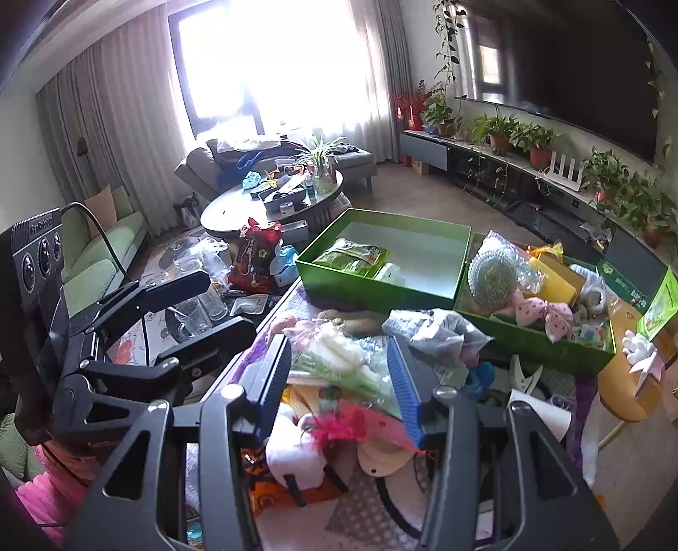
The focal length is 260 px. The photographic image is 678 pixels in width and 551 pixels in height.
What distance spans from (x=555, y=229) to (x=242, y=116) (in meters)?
2.65

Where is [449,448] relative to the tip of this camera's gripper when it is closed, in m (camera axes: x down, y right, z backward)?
(0.008, 0.027, 0.077)

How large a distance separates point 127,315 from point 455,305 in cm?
36.3

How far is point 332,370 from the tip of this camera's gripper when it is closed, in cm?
17.7

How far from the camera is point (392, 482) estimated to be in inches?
8.69

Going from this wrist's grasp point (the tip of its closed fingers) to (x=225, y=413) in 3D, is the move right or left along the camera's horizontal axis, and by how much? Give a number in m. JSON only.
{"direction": "left", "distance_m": 0.036}

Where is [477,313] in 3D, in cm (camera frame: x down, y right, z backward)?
(5.0, 18.7, -32.0)

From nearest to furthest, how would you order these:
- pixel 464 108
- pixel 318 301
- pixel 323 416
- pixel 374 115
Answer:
pixel 323 416 → pixel 318 301 → pixel 464 108 → pixel 374 115

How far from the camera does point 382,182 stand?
221.1 cm

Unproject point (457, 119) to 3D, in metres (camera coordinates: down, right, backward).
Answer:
(-1.252, 0.933, -1.654)

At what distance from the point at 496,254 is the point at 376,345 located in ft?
0.68

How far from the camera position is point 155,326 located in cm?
116.0

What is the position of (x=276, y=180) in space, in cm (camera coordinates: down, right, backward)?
(-43.0, -28.8, -109.2)

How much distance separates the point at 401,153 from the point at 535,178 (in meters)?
1.54

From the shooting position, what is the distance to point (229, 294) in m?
0.80

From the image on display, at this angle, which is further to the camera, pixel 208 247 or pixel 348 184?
pixel 348 184

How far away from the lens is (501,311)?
0.30m

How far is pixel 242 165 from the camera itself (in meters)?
1.49

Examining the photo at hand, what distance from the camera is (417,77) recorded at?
6.256 ft

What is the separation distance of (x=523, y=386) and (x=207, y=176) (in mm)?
1836

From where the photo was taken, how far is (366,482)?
22.6 centimetres

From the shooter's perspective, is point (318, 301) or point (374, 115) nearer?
point (318, 301)

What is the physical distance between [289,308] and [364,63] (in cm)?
263.4

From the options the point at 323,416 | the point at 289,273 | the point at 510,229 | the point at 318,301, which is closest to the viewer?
the point at 323,416

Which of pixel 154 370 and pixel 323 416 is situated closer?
pixel 154 370

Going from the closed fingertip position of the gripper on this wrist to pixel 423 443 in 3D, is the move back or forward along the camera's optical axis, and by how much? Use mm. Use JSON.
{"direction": "back", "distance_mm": 64}

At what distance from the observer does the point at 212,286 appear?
0.73 meters
